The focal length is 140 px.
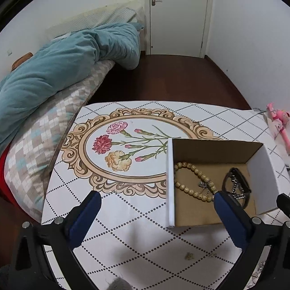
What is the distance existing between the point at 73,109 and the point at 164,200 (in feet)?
1.185

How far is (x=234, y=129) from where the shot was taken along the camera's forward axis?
0.283 metres

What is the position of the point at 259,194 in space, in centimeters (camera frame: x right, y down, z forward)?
(20.2, 8.7, 16.7)

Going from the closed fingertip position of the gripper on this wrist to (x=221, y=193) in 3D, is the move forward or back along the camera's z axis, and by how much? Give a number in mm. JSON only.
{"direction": "back", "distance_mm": 35}

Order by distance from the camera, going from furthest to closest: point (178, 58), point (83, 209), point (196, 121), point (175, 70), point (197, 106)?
point (178, 58), point (175, 70), point (197, 106), point (196, 121), point (83, 209)

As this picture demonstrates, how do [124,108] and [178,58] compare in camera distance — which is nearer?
[124,108]

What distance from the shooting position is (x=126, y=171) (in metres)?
0.238

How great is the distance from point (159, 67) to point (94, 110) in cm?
140.4

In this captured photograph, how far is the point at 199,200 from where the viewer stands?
197mm

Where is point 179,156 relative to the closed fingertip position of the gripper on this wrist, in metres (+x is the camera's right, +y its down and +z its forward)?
(0.046, -0.021, 0.092)

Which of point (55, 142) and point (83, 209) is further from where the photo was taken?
point (55, 142)

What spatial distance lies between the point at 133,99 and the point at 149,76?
445mm

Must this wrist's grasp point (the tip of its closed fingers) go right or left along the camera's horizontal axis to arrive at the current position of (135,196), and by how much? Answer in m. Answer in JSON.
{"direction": "left", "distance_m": 0.027}

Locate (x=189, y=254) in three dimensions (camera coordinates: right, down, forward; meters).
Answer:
(0.063, 0.164, 0.149)

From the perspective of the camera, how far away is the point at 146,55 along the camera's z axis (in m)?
1.772

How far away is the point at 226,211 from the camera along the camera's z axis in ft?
0.255

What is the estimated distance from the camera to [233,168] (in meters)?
0.194

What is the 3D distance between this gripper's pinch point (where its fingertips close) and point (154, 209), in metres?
0.091

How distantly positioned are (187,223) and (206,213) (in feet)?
0.115

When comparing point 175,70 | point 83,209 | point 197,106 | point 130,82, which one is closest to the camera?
point 83,209

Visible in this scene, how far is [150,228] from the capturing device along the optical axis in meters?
0.180

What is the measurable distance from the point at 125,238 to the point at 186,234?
0.093 meters

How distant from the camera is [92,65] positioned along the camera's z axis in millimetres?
461

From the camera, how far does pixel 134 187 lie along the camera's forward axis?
0.221m

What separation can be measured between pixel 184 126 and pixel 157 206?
179mm

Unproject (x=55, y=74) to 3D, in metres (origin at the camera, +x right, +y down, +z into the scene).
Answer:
(-0.270, -0.212, 0.306)

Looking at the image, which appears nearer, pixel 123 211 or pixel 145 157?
pixel 123 211
